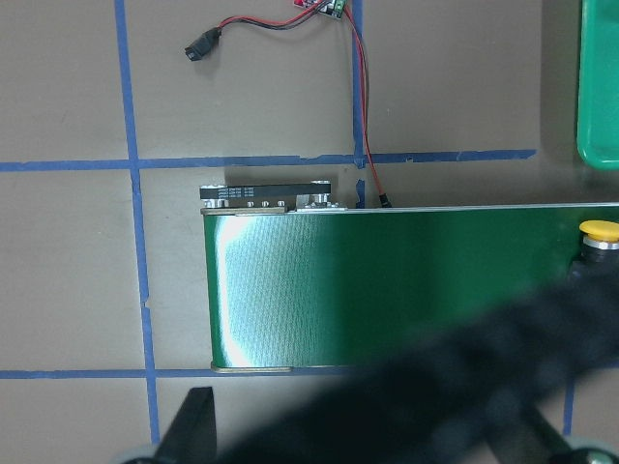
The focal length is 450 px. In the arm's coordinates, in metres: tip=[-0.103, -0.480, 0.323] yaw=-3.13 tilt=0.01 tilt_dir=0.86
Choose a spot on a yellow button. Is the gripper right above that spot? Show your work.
Yellow button: pixel (603, 231)
Going straight down, the gripper lands at: (328, 261)
Offset right in the picture ≈ 0.248 m
Offset up in the picture ≈ 0.025 m
Picture right, in the arm's axes = (cos(yaw), sin(yaw)) = (cos(-3.13), sin(-3.13)) = (-1.000, -0.012)
Picture up, in the arm's axes = (-sin(yaw), cos(yaw)) = (0.012, -1.000)
Move = offset right × picture right + offset up × picture up = 0.248 × (-1.000, -0.012) + 0.025 × (0.012, -1.000) = (-0.248, -0.028) m
Goal = tip + move = (-0.103, -0.480) + (-0.248, -0.028) = (-0.351, -0.508) m
Distance to move = √((-0.248)² + (-0.028)²) = 0.250 m
Lined up (within 0.02 m)? 0.250 ≥ 0.02, so no
